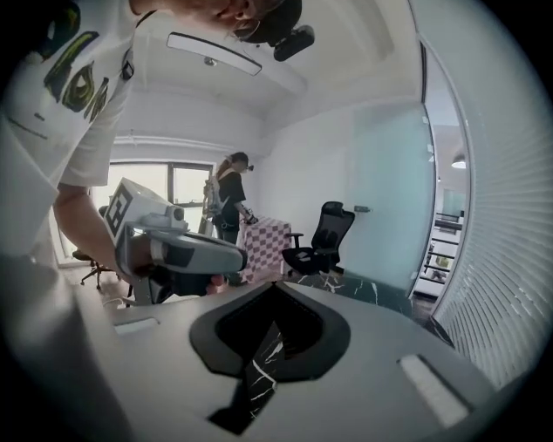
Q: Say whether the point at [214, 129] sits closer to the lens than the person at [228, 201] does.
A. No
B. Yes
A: A
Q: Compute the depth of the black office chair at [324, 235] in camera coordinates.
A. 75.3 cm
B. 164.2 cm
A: B
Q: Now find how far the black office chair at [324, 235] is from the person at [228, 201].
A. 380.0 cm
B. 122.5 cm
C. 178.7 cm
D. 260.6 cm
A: B
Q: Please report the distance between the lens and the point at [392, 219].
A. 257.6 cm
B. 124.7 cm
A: B
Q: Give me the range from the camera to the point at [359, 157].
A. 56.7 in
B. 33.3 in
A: A
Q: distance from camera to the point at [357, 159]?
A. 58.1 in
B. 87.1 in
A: A
